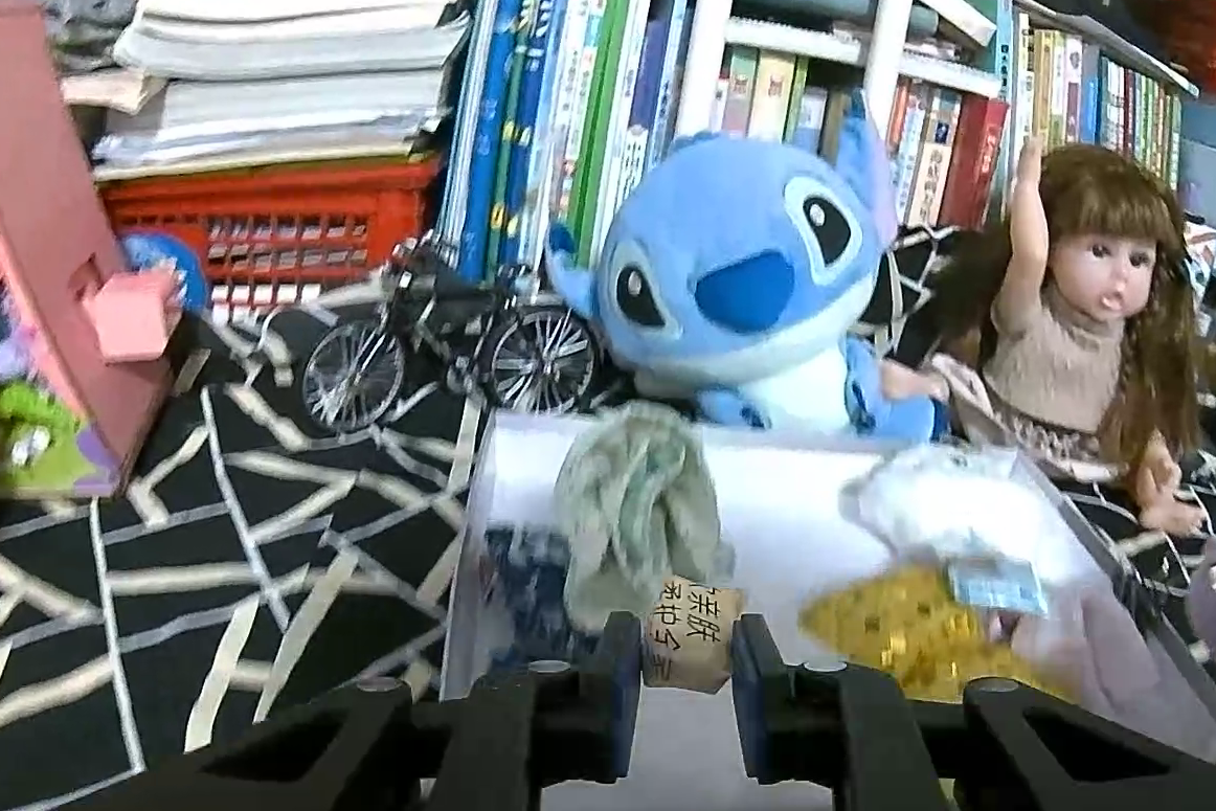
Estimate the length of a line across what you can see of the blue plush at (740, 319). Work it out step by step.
Physical size ~ 15.8 cm
Endpoints: (701, 134), (764, 427)
Apparent size = sqrt((764 - 701)**2 + (427 - 134)**2) = 300 px
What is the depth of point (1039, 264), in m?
0.437
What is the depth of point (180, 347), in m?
0.390
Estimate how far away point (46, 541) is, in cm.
27.1
